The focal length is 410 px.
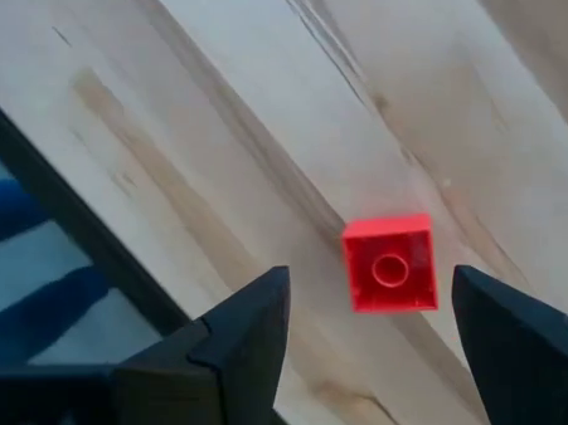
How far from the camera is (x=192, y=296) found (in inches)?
8.03

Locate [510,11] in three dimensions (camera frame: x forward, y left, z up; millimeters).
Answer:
(127, -76, 67)

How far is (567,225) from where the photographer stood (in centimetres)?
14.0

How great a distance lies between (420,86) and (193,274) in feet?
0.431

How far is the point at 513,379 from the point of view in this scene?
7.2 cm

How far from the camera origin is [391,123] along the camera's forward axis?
15.1 centimetres

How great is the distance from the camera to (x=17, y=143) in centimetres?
21.0

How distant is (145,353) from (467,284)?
69 millimetres

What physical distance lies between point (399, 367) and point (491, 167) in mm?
98

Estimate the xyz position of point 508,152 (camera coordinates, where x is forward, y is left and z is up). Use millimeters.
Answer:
(140, -82, 22)

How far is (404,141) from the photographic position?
151mm

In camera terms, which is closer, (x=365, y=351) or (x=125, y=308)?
(x=365, y=351)

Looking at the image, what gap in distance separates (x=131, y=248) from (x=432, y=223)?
0.141 m

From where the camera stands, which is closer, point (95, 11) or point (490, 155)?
point (490, 155)

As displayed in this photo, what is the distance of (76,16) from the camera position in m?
0.181

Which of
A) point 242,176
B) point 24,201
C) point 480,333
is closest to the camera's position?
point 480,333

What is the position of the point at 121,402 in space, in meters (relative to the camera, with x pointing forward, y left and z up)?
(0.039, 0.014, -0.017)

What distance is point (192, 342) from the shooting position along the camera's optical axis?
67 millimetres

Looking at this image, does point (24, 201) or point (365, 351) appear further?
point (24, 201)

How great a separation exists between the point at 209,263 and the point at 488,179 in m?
0.126

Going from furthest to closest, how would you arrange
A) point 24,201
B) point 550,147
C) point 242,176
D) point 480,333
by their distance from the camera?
point 24,201 → point 242,176 → point 550,147 → point 480,333

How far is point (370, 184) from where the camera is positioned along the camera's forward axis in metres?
0.160

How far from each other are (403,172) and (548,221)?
0.057m
